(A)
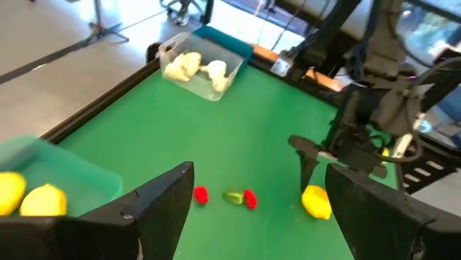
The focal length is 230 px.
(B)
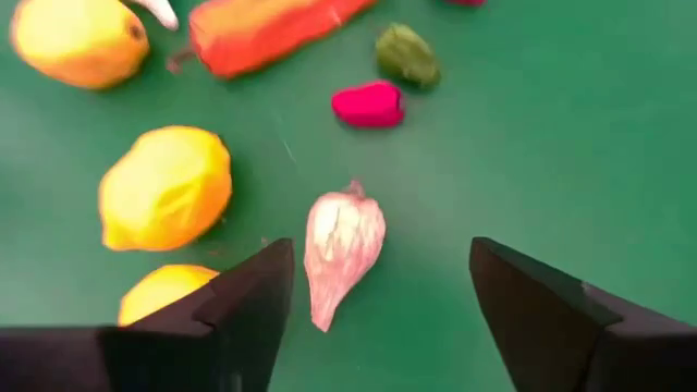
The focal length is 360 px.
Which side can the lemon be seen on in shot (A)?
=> left
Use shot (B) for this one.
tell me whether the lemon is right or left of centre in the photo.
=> left
